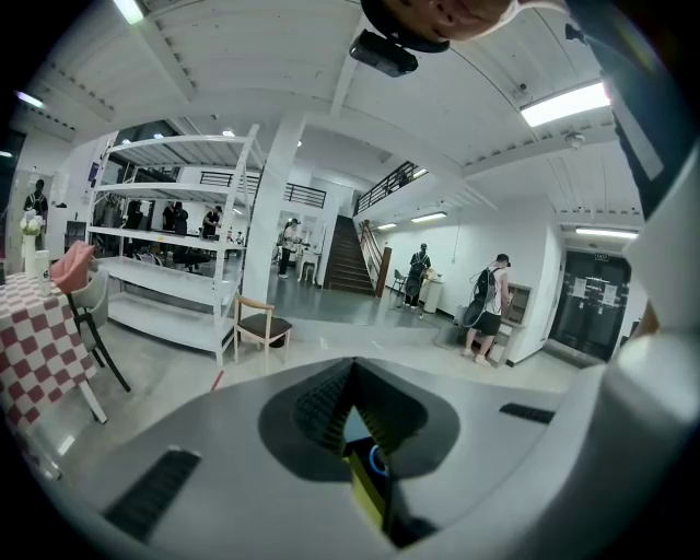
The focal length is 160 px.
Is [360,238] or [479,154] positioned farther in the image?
[360,238]

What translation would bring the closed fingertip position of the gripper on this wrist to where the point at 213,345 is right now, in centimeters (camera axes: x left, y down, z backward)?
(117.5, 51.1, -98.7)

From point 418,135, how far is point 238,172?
6.777ft

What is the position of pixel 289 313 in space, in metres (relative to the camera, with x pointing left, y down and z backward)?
(0.735, 0.411, -1.849)

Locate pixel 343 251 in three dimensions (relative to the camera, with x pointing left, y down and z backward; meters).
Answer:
(0.214, -0.771, -4.525)

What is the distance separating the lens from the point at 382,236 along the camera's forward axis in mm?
5261

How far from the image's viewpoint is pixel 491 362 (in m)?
1.86

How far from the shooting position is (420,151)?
5.678 ft

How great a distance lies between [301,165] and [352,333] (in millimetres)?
6473

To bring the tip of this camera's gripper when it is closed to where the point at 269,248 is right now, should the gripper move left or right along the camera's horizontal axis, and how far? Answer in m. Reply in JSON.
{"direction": "left", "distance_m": 0.845}

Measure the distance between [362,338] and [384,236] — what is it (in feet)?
13.67

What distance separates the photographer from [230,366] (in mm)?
1124

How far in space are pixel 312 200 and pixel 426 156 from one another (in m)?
4.80

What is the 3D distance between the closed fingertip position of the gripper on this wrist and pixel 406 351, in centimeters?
226.9

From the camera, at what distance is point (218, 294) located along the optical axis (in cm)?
103.7

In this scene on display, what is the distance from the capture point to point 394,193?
147.01 inches

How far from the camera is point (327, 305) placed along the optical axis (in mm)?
2445

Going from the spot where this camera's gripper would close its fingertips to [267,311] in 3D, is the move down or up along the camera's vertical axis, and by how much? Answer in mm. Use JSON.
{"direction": "down", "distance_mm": 176}

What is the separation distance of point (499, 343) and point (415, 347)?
1.32 metres

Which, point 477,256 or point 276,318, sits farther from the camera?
point 477,256

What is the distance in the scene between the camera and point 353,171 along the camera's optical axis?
5326mm

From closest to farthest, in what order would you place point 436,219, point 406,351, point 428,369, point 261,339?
point 261,339, point 428,369, point 406,351, point 436,219

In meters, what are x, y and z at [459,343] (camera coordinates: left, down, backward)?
(-1.922, 1.164, -2.504)

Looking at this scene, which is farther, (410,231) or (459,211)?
(410,231)

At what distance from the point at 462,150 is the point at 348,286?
326.8 centimetres

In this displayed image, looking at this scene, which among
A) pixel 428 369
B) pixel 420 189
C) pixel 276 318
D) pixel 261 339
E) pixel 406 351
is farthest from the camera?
pixel 420 189

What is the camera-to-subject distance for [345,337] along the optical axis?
1.97m
